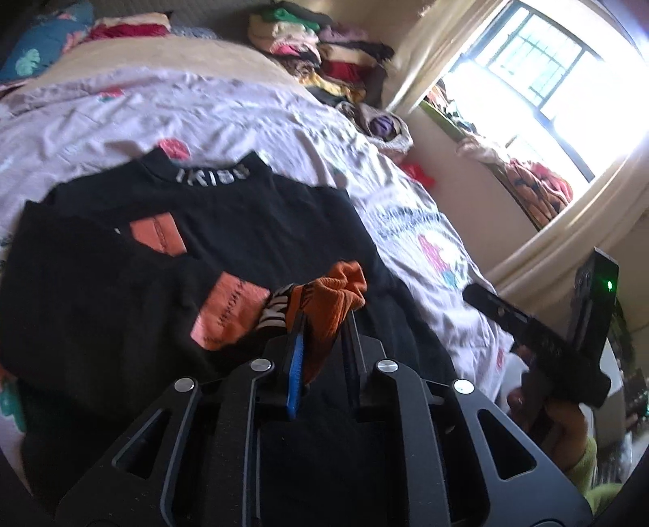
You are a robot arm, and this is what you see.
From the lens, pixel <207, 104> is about 15.0 in away.
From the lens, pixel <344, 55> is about 49.6 in away.
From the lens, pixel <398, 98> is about 57.9 in away.
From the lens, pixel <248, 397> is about 2.4 in away.
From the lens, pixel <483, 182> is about 52.9 in away.
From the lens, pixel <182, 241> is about 7.4 in away.
